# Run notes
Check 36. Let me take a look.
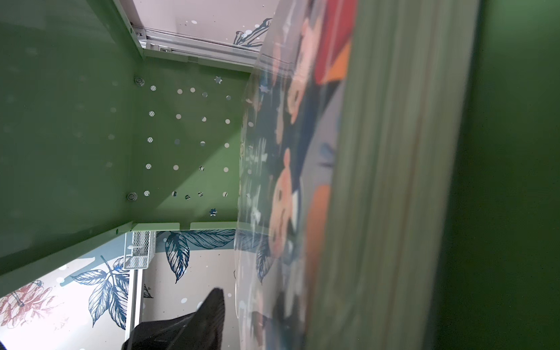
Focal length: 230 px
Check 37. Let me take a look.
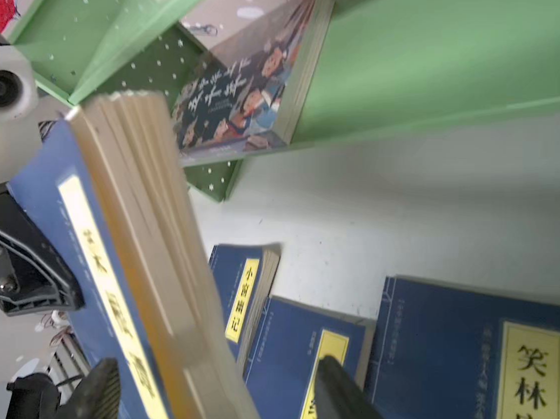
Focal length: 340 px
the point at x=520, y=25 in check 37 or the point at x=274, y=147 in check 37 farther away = The point at x=274, y=147 in check 37
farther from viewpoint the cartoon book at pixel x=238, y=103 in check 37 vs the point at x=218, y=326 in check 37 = The cartoon book at pixel x=238, y=103 in check 37
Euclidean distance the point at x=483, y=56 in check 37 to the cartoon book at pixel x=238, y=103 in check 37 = 20.3 cm
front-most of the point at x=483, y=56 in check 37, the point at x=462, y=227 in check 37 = The point at x=483, y=56 in check 37
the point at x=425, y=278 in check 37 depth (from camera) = 32.3 cm
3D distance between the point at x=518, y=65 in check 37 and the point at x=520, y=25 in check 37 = 2.8 cm
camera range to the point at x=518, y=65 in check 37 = 21.0 cm
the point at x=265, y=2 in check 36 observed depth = 48.6 cm
